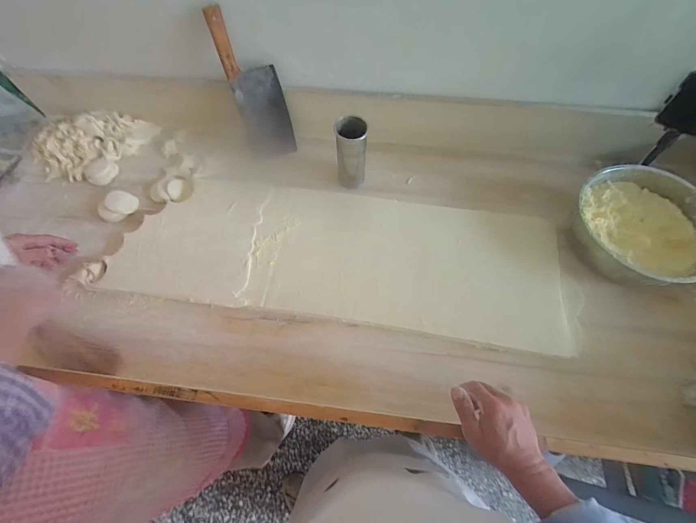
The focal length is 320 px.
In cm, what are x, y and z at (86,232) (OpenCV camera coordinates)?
(-59.7, -6.5, 72.0)

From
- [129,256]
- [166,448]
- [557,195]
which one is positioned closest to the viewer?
[166,448]

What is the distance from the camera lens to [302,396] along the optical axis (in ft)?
1.852

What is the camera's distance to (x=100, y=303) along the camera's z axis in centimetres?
63.1

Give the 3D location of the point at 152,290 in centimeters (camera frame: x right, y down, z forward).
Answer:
(-39.2, 5.7, 63.1)

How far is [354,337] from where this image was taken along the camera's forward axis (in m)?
0.597

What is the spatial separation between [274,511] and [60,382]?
1.022 metres

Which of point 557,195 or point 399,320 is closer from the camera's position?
point 399,320

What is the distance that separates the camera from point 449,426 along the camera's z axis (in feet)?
1.348

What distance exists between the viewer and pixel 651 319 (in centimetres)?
60.5

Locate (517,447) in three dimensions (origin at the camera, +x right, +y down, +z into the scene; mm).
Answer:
(200, 219, 372)

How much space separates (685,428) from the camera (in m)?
0.535

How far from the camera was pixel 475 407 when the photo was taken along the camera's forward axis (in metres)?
0.406

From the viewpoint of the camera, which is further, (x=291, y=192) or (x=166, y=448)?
(x=291, y=192)

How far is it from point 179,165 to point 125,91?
0.838 feet

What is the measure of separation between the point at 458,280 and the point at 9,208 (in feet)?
3.497

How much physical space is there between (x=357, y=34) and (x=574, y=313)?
70.5 cm

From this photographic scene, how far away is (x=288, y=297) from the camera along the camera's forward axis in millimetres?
613

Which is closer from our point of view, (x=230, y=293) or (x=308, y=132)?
(x=230, y=293)

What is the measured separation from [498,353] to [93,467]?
66.0 cm

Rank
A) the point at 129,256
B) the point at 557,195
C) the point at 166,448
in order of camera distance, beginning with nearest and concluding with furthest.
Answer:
the point at 166,448
the point at 129,256
the point at 557,195

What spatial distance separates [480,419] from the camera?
39.4 cm

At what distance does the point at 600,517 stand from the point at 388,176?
0.668 metres
